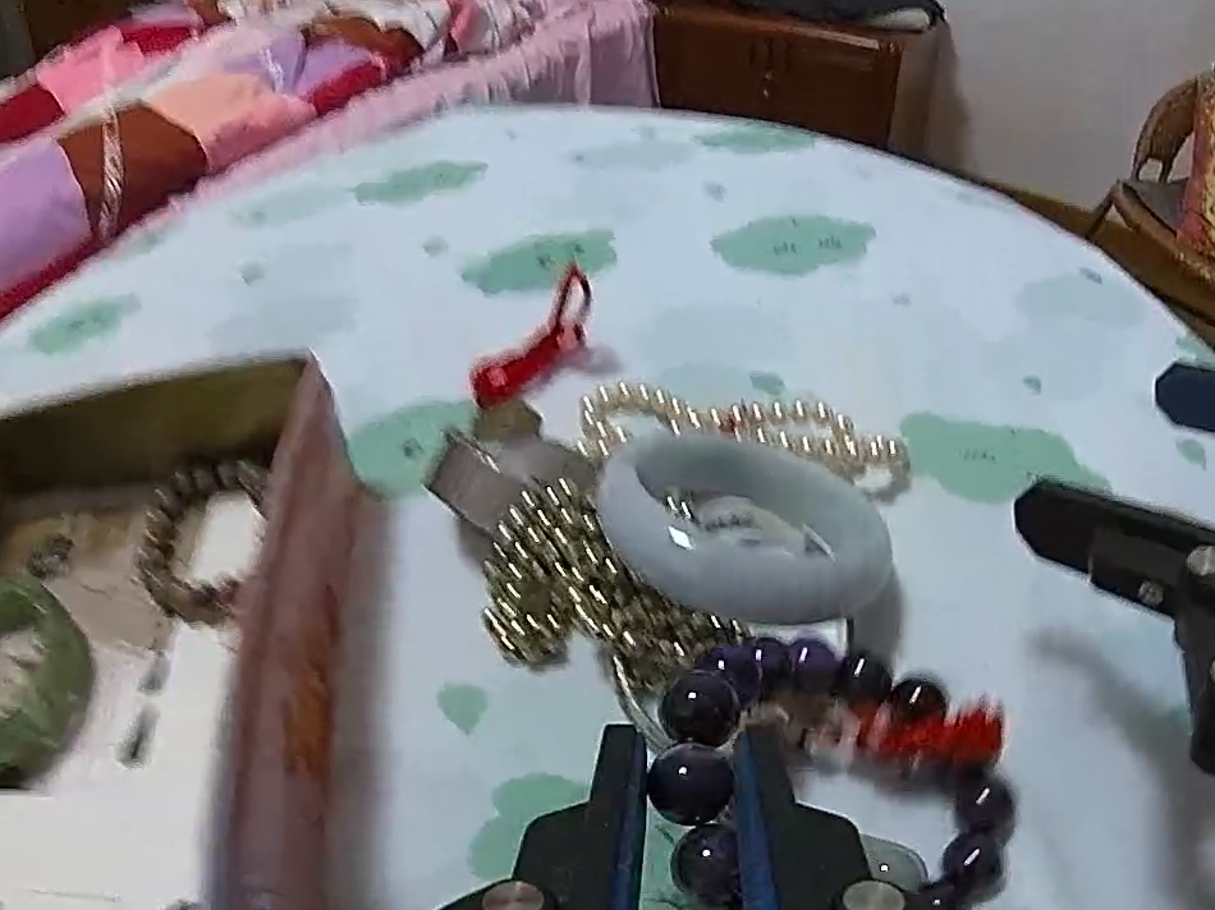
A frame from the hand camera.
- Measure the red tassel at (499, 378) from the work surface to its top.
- Approx. 2.3 centimeters.
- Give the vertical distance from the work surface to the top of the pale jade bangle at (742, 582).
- Approx. 3.2 centimeters.
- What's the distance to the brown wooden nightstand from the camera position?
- Approx. 131.2 centimeters.
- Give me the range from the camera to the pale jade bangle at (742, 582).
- Approx. 16.2 centimeters.
